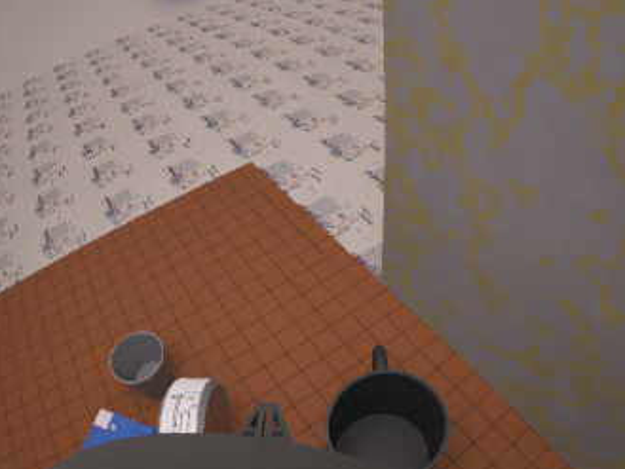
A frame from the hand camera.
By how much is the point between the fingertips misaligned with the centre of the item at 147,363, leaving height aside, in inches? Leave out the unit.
8
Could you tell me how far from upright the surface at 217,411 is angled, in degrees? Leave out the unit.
0
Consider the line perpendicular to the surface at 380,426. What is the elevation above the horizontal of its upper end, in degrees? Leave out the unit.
90
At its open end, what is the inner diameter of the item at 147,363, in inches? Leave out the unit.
2
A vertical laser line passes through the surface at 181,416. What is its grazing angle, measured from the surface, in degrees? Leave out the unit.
85
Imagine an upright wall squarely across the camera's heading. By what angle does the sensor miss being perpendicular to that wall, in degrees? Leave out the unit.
45
